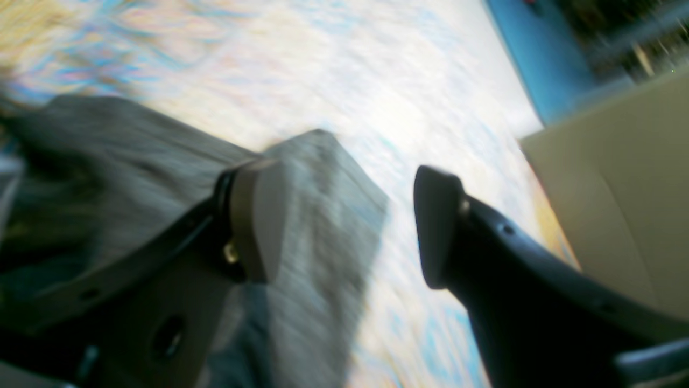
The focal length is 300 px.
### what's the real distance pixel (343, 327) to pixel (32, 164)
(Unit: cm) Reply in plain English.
Somewhere around 26.1 centimeters.

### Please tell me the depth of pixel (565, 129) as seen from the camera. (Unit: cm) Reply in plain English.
Somewhere near 51.7 centimeters.

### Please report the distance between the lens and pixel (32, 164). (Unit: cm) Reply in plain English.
About 18.7 centimeters from the camera.

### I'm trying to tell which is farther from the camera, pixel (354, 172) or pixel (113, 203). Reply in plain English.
Pixel (354, 172), I'd say.

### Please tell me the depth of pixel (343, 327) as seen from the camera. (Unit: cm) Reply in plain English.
Its depth is about 27.5 centimeters.

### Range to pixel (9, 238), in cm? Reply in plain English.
It's about 17.2 centimeters away.

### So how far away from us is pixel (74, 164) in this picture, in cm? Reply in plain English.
It's about 19.8 centimeters away.

